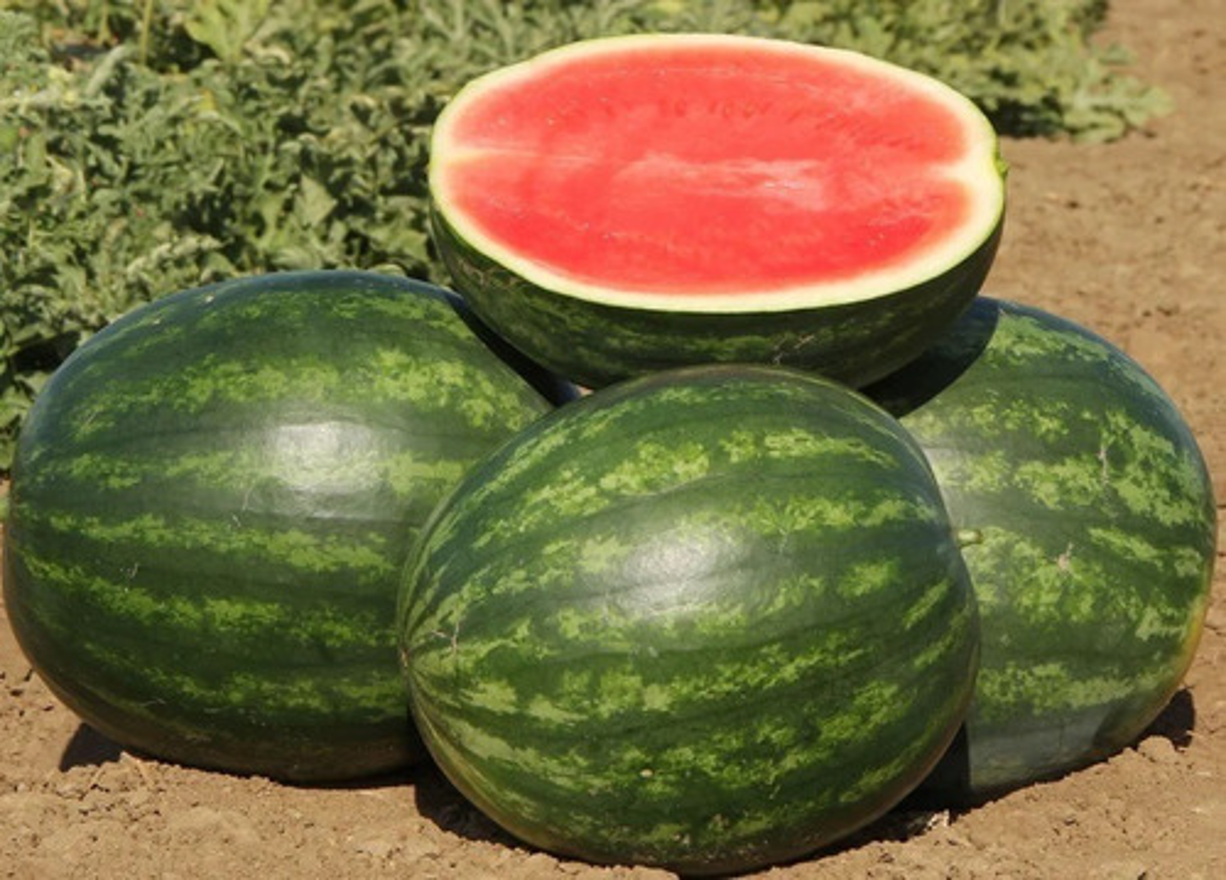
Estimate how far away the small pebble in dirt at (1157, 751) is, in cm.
405.5
